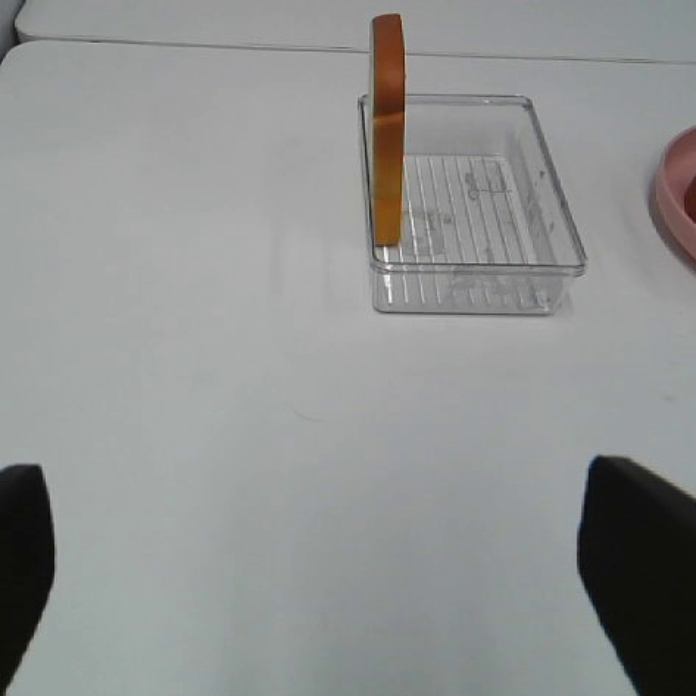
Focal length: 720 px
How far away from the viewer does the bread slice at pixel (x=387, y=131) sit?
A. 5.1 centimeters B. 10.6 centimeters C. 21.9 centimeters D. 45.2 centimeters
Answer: D
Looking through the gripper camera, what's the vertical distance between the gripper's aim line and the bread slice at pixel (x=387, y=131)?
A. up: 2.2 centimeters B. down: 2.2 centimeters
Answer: A
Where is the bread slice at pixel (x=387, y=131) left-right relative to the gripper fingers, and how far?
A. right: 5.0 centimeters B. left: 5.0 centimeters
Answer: A
